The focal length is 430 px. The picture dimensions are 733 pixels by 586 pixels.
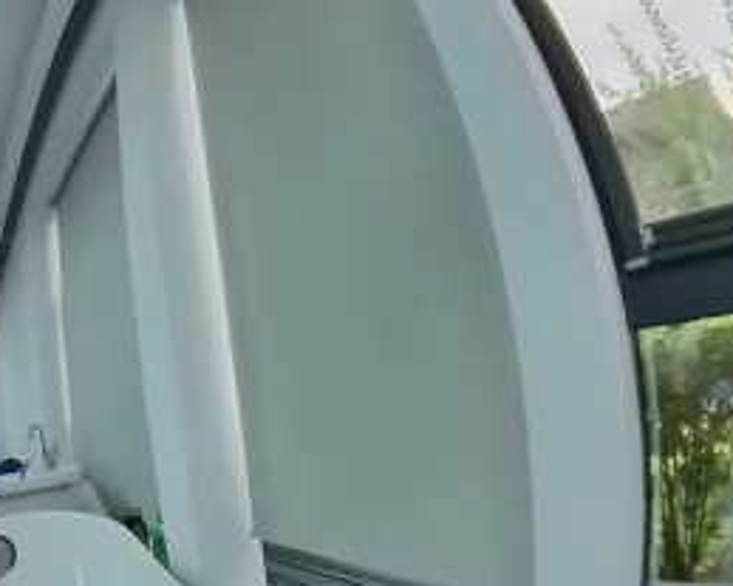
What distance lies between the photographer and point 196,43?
126.5cm

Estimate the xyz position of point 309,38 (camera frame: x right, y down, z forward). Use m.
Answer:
(-0.099, -0.574, 0.939)

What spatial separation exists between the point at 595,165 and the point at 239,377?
0.863m

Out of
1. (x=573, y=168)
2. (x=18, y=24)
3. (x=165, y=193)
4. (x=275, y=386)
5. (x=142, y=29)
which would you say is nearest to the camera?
(x=573, y=168)

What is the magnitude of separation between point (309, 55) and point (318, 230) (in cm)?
40.5

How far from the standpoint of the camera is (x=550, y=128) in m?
0.446

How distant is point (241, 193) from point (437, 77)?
1.804ft

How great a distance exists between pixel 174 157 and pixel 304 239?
0.518 m

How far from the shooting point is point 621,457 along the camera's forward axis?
0.373m

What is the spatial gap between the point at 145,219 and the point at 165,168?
151mm

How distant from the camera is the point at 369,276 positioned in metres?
0.805

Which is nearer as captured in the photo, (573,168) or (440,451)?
(573,168)

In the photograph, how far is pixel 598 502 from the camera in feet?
1.231

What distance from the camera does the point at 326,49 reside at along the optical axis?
90.5cm

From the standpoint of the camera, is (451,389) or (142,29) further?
(142,29)

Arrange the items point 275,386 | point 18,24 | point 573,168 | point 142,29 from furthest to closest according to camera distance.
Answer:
point 18,24, point 142,29, point 275,386, point 573,168

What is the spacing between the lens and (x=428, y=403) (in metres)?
0.707

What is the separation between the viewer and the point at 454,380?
0.683m

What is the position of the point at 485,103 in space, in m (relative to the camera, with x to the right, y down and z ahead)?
(0.135, -0.210, 0.489)

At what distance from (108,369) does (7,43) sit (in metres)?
1.678

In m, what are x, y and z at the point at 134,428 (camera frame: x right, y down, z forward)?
(-0.875, 0.500, 1.409)

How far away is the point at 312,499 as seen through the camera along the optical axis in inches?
33.10
